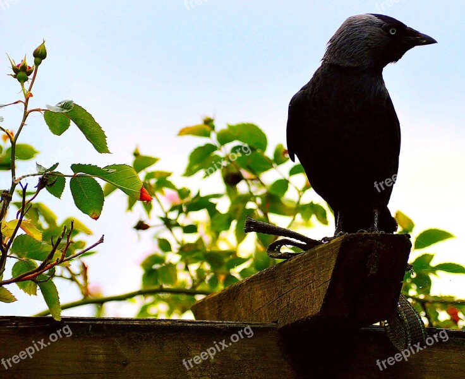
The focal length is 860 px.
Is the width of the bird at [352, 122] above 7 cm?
yep

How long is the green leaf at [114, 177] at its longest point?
roughly 5.4 cm

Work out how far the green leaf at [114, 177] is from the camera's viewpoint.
roughly 63.2 cm

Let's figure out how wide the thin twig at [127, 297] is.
roughly 0.6 cm

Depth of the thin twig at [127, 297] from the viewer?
roughly 98.9 cm

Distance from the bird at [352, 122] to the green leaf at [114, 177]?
roughly 37.5 cm

